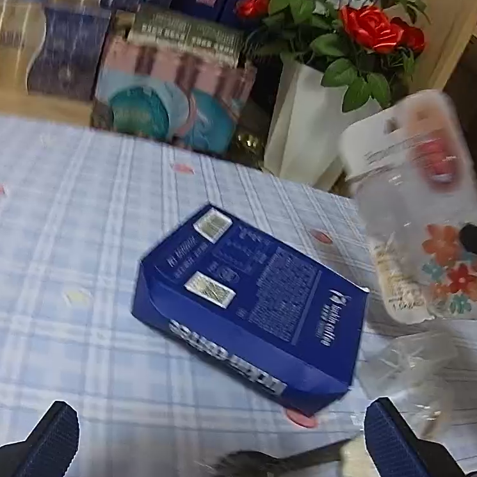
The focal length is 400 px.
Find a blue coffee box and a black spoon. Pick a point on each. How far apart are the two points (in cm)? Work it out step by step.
Blue coffee box: pixel (255, 305), depth ~ 24.9 cm
Black spoon: pixel (244, 476), depth ~ 20.1 cm
Difference across the image ~ 9.4 cm
Depth difference = 24.9 - 20.1 = 4.8 cm
Distance = sqrt(difference across the image**2 + depth difference**2) = sqrt(9.4**2 + 4.8**2) = 10.6 cm
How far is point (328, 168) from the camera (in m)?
0.576
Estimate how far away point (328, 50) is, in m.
0.413
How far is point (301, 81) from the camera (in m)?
0.490
